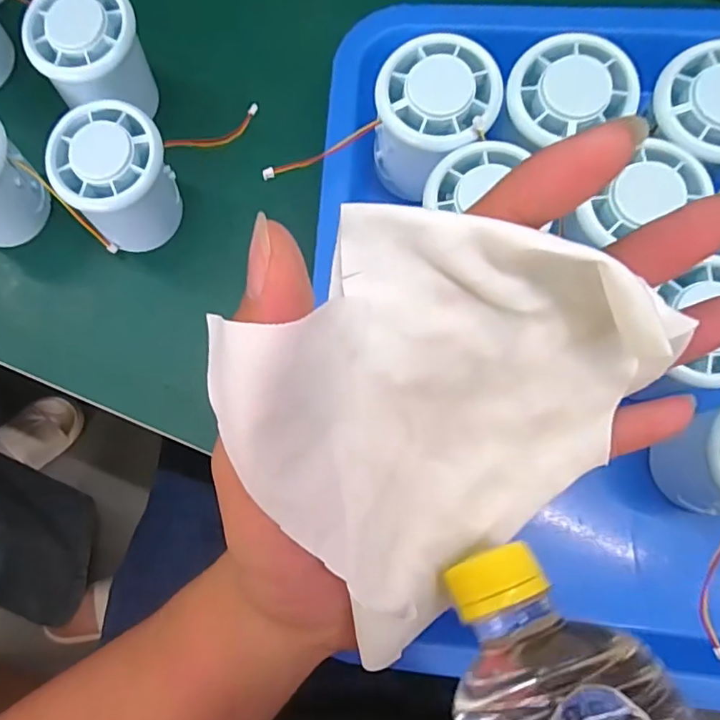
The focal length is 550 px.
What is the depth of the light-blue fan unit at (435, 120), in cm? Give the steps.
Edges: (420, 35), (420, 202)
True span ≈ 8.4 cm
Span in pixels = 202 - 35 = 167 px
Depth = focal length * true span / span in pixels = 550 * 8.4 / 167 = 27.7 cm
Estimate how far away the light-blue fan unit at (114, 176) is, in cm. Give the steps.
Edges: (119, 100), (119, 249)
True span ≈ 8.0 cm
Span in pixels = 249 - 100 = 149 px
Depth = focal length * true span / span in pixels = 550 * 8.0 / 149 = 29.5 cm
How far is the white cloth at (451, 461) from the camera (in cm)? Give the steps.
Edges: (355, 637), (696, 320)
True span ≈ 13.8 cm
Span in pixels = sqrt((696 - 355)^2 + (637 - 320)^2) = 466 px
Depth = focal length * true span / span in pixels = 550 * 13.8 / 466 = 16.3 cm
